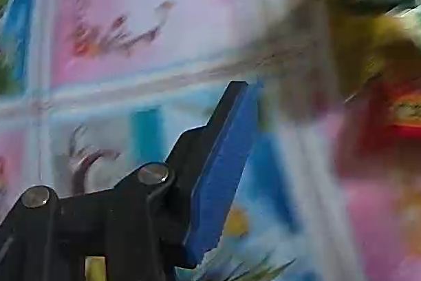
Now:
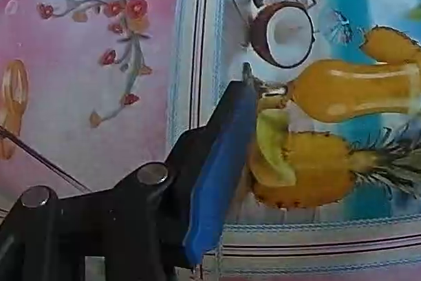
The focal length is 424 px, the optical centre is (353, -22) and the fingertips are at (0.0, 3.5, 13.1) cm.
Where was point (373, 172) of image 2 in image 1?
out of view
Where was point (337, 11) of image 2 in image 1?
[141, 156]
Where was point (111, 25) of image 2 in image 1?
out of view
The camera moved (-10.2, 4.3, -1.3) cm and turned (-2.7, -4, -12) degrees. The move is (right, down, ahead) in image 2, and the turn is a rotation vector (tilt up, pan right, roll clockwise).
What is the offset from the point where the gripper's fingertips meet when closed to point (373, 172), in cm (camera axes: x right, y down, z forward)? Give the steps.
Same point in image 1: out of view, so can't triangulate
Depth ≈ 16.5 cm
Right of the camera ≈ 0.8 cm
Down from the camera ≈ 8.1 cm
From the fingertips = (right, down, depth) − fingertips = (0.8, 8.1, 16.5) − (0.0, 3.5, 13.1) = (0.8, 4.6, 3.4) cm
Between the fingers? no
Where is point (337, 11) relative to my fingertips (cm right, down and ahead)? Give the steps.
Same point in image 1: (141, 156)
Lens distortion: too large to triangulate
Depth ≈ 20.4 cm
Right of the camera = (x − centre x) × depth ÷ focal length = (337 − 353) × 20.4 ÷ 424 = -0.8 cm
Down from the camera = (y − centre y) × depth ÷ focal length = (11 − (-22)) × 20.4 ÷ 424 = 1.6 cm
From the fingertips = (right, down, depth) − fingertips = (-0.8, 1.6, 20.4) − (0.0, 3.5, 13.1) = (-0.8, -1.9, 7.3) cm
Between the fingers? no
